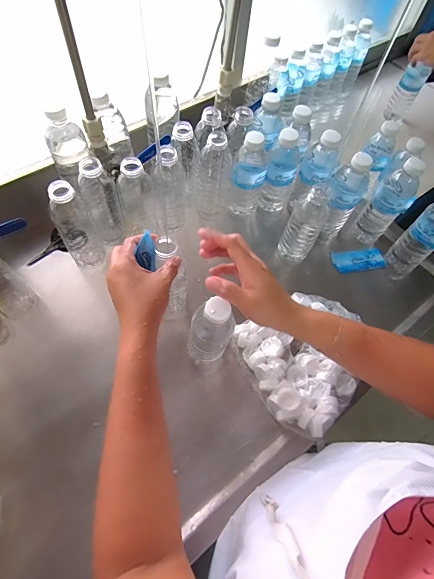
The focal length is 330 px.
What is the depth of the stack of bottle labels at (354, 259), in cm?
64.4
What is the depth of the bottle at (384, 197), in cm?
60.3
